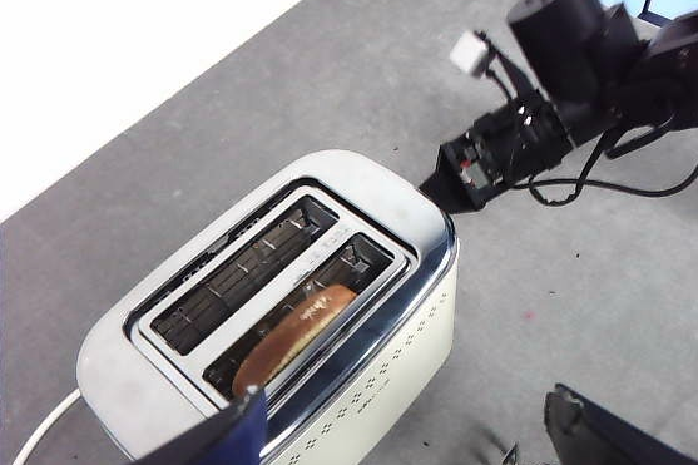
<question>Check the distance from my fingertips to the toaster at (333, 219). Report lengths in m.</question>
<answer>0.291 metres</answer>
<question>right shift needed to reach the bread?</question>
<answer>No</answer>
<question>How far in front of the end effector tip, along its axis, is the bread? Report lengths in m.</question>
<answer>0.219 metres</answer>
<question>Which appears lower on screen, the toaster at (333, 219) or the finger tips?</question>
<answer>The finger tips</answer>
